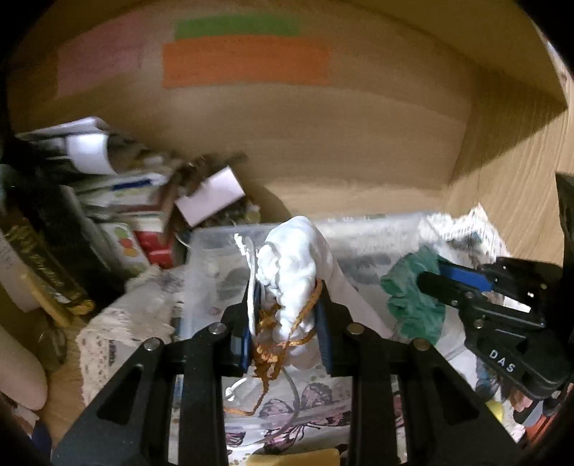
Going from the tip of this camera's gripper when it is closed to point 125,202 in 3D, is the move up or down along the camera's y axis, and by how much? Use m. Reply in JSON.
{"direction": "up", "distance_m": 0.060}

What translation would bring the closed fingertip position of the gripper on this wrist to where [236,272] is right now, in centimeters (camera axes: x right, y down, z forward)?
(-5.6, 1.1, 11.1)

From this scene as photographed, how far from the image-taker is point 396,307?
14.2 cm

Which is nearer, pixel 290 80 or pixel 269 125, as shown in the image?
pixel 290 80

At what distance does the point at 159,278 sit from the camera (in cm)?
17.9

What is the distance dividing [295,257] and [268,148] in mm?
211

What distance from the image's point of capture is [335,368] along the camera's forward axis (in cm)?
6.5

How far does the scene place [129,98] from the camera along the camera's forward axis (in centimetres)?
18.2

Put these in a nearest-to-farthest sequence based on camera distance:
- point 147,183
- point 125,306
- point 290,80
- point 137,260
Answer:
1. point 125,306
2. point 147,183
3. point 137,260
4. point 290,80

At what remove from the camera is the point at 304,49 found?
199 mm

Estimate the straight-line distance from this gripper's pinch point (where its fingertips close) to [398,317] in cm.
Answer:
8.8

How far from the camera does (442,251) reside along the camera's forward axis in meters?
0.20

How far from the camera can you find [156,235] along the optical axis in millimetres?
197

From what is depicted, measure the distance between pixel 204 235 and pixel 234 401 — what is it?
0.15 meters

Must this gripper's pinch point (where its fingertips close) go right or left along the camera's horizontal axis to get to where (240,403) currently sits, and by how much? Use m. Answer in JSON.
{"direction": "left", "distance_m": 0.039}

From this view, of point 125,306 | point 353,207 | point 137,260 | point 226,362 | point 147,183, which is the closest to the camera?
point 226,362

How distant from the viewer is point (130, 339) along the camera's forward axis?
12.5 centimetres

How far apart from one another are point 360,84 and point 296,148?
132 millimetres

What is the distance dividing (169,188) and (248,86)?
0.15m

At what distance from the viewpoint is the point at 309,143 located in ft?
0.94

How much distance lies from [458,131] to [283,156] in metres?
0.36

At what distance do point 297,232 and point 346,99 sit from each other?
0.759 feet

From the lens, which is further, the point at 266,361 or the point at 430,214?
the point at 430,214

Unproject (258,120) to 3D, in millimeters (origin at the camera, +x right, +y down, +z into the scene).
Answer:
(-36, -140, 252)

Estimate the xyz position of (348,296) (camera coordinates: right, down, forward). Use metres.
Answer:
(0.043, 0.046, 0.146)

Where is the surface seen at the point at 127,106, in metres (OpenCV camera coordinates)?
(-0.200, -0.157, 0.188)

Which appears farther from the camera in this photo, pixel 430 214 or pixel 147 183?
pixel 430 214
